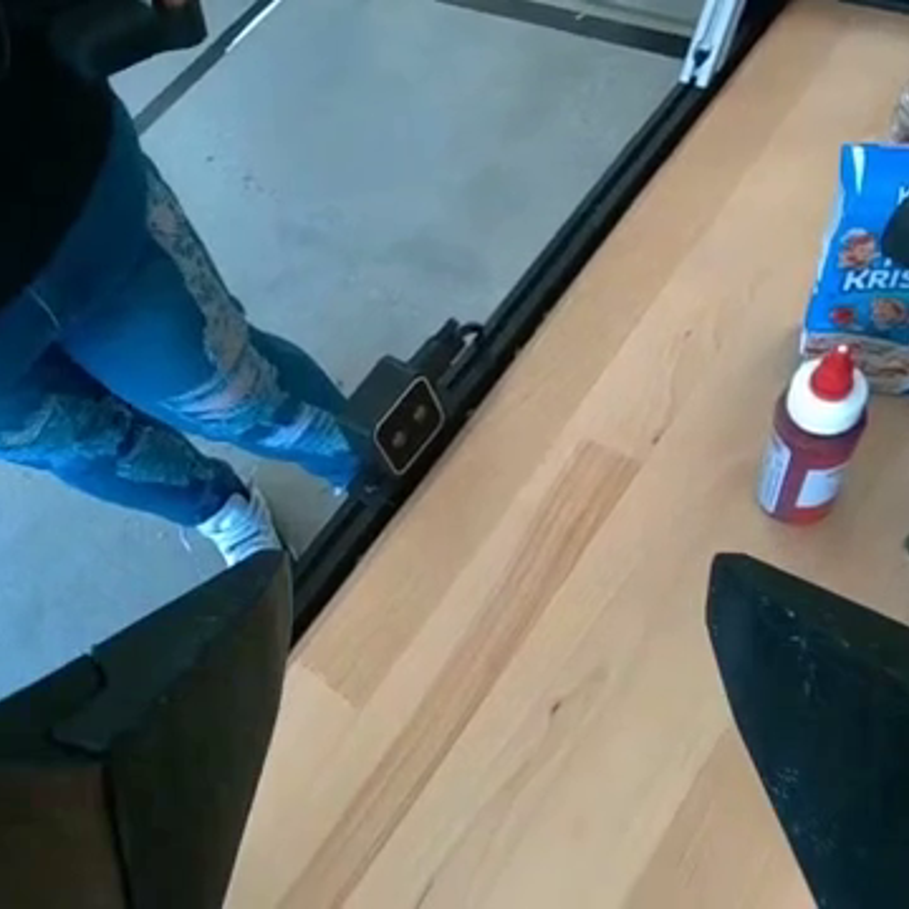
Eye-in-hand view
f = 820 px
Which side, right or left, should the arm veer to avoid clipping the small dark bottle at (819, 425)? Left.
Do you disagree or agree: the gripper isn't to the right of the small dark bottle at (819, 425) in the wrist camera image. Agree.
Is the blue cereal box at (869, 314) closer to the image's right edge than to its left edge? Yes.
